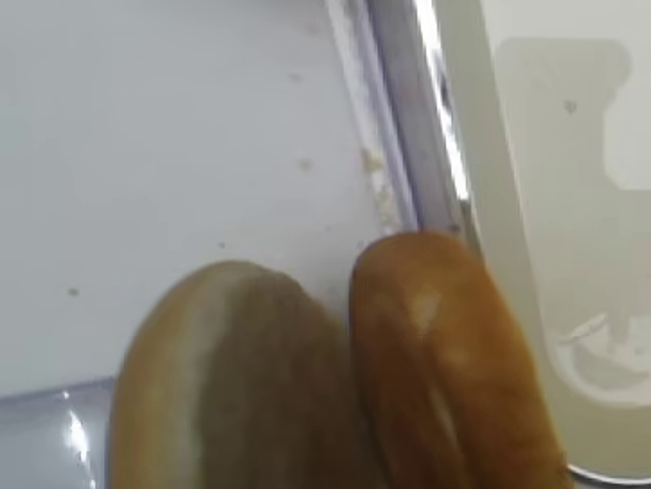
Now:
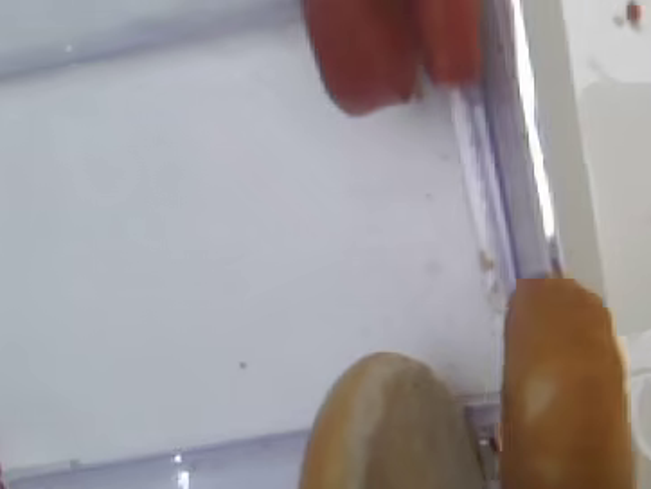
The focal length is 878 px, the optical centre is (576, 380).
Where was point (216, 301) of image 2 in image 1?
[38, 213]
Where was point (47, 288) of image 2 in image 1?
out of view
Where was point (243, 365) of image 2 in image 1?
[77, 293]
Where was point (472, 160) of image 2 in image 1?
[348, 35]
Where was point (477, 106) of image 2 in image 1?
out of view
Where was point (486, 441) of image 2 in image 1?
hidden
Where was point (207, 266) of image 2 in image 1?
[24, 170]
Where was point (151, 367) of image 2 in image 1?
out of view
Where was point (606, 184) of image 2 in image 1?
[512, 64]
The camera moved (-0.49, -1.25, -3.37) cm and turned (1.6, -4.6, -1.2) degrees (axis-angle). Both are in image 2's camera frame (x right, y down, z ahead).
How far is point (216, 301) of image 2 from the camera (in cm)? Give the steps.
In image 1: (38, 213)
Lens distortion: too large to triangulate
Depth ≈ 24.6 cm
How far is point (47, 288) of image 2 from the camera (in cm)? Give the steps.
In image 1: out of view, so can't triangulate
Depth ≈ 24.7 cm
